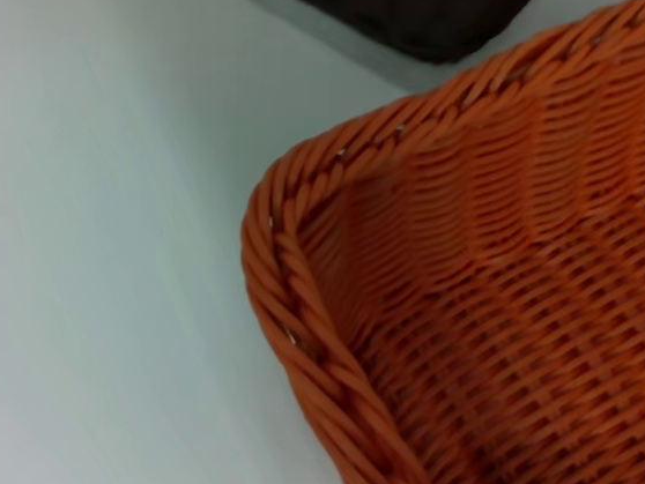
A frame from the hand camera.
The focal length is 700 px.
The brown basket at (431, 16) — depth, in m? 0.262m
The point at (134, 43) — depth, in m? 0.288m
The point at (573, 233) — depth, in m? 0.267m
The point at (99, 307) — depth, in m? 0.244m
